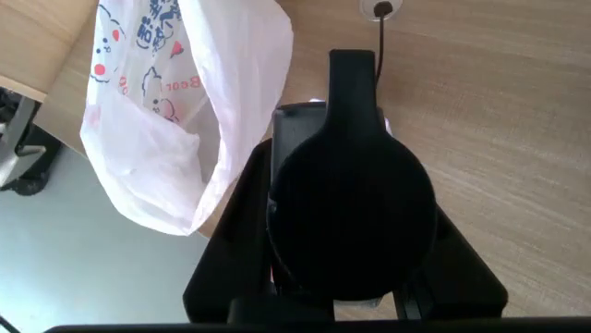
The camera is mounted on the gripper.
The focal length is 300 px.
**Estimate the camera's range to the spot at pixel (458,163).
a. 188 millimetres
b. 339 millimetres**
b

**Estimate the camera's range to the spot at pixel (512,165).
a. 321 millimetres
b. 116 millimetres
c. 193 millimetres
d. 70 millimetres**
a

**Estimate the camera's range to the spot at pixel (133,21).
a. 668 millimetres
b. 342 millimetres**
b

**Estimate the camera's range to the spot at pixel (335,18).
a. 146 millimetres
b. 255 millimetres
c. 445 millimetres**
c

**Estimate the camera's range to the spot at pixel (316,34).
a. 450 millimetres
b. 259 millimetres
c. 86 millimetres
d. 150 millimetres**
a

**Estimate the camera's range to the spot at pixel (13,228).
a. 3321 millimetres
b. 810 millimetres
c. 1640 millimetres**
c

